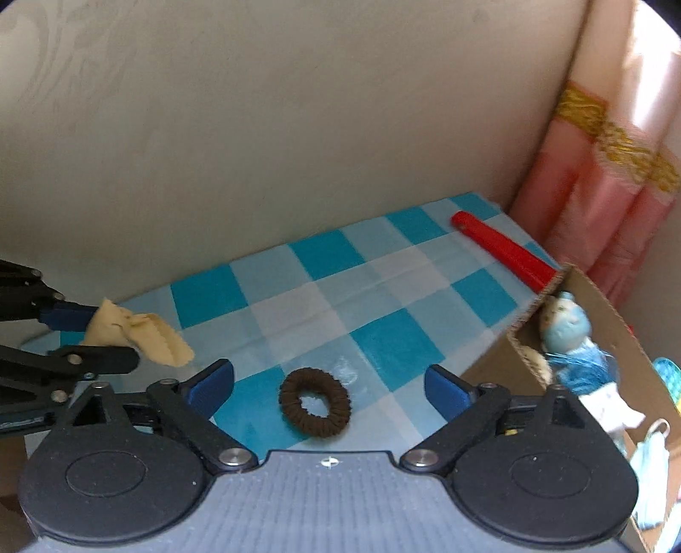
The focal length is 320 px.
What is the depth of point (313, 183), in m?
0.253
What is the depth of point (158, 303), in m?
0.232
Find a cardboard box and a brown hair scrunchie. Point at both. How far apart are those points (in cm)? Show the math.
Cardboard box: at (502, 365), depth ≈ 17.2 cm
Brown hair scrunchie: at (308, 379), depth ≈ 19.5 cm
Gap in the image plane ≈ 12.0 cm
Depth gap = 19.5 - 17.2 = 2.3 cm
Total distance = sqrt(gap in the image plane^2 + depth gap^2) = sqrt(12.0^2 + 2.3^2) = 12.2 cm
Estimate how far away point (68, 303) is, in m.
0.141
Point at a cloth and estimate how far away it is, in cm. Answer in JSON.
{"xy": [114, 325], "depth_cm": 14.3}
